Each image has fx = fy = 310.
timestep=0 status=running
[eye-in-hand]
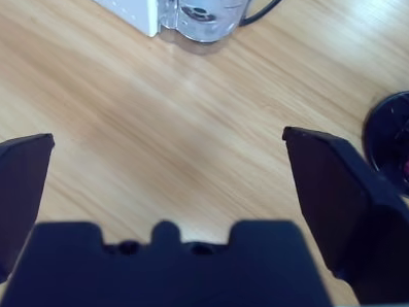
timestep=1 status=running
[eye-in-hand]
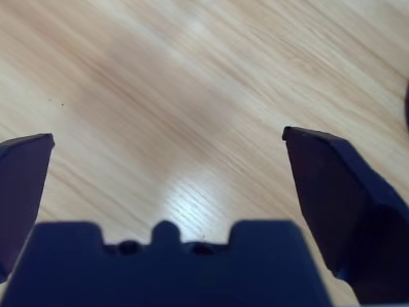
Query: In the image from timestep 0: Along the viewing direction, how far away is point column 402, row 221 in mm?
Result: 77 mm
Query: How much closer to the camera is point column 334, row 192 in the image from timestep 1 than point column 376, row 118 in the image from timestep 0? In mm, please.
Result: 227 mm
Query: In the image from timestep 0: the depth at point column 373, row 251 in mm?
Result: 86 mm
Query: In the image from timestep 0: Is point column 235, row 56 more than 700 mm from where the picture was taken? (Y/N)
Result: N
